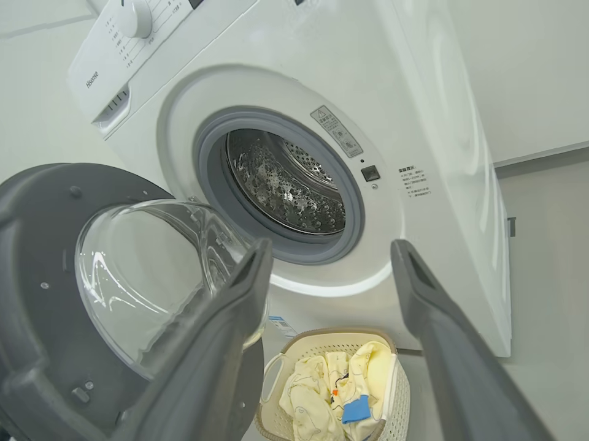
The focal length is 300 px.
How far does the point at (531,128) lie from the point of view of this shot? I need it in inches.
30.2 in.
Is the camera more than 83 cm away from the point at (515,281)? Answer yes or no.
No.
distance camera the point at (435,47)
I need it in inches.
16.1 in.
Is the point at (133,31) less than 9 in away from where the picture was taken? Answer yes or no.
No.
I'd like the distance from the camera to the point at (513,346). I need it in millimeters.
540 mm.
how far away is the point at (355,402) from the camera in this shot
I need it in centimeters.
51.9 cm.
